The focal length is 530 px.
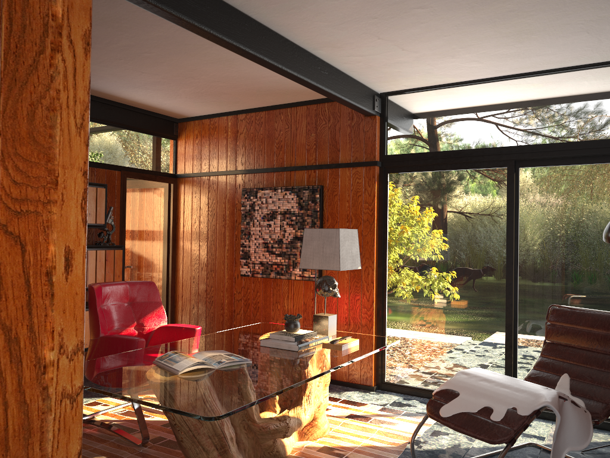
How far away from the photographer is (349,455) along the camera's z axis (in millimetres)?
3174

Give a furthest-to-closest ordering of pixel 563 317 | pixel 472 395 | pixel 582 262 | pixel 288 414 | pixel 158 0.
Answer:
1. pixel 582 262
2. pixel 563 317
3. pixel 288 414
4. pixel 472 395
5. pixel 158 0

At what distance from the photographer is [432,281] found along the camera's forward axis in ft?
14.3

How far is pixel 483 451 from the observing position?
10.8ft

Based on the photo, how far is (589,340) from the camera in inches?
127

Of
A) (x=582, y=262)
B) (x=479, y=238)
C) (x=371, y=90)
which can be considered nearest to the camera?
(x=582, y=262)

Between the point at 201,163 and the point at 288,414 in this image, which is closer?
the point at 288,414

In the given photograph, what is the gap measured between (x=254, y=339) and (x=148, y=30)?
6.78ft

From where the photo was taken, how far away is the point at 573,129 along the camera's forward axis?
3.83 m

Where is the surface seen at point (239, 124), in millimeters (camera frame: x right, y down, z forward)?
(-661, -1059, 5352)

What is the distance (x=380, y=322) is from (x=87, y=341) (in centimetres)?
251

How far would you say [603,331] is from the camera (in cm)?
317

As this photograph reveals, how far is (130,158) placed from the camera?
5.28 metres

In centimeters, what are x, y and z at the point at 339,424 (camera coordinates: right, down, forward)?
(24, 136, 367)

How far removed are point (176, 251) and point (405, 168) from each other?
271cm

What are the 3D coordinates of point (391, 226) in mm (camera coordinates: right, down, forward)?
(747, -18, 4552)

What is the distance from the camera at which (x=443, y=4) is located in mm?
2861

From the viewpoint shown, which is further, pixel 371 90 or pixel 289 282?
pixel 289 282

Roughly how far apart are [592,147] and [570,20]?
1.07m

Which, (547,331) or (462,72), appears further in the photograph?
(462,72)

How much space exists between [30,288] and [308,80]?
3028 mm

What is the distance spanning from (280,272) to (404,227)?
1.25m

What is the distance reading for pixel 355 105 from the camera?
425cm
